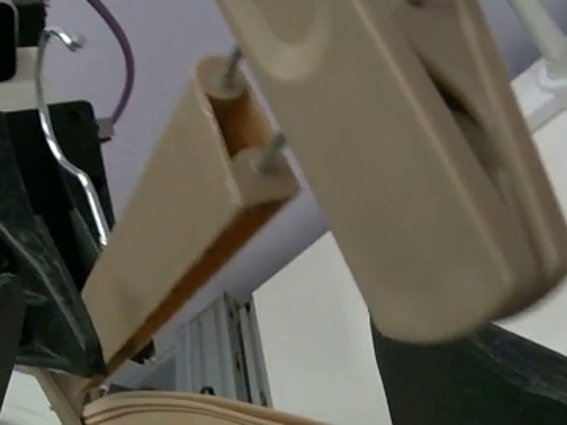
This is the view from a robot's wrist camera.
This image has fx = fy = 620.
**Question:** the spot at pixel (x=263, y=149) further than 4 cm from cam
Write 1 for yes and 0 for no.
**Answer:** 1

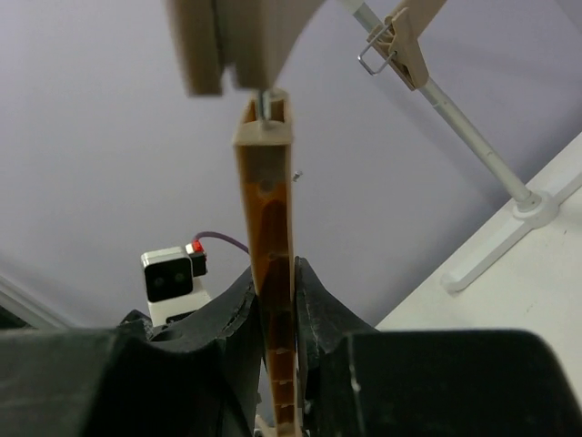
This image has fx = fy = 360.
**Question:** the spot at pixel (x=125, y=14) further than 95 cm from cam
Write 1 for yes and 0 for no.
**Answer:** 0

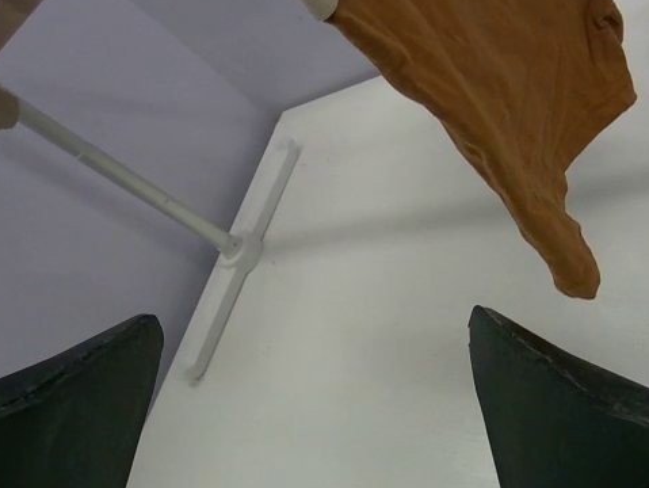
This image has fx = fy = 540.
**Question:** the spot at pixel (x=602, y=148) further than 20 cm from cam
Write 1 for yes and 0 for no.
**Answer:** 1

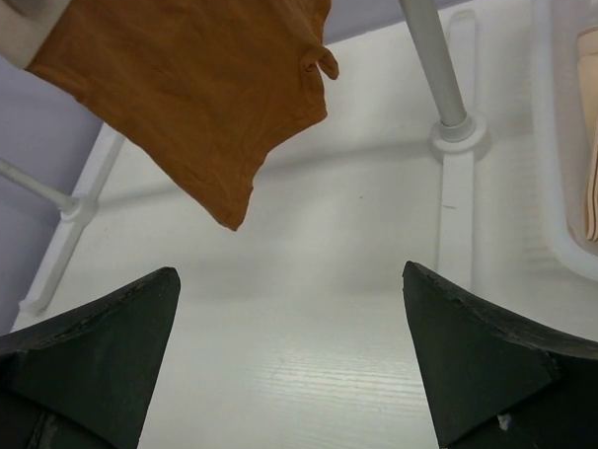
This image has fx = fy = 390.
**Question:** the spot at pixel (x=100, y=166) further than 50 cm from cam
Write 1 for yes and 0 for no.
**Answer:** 1

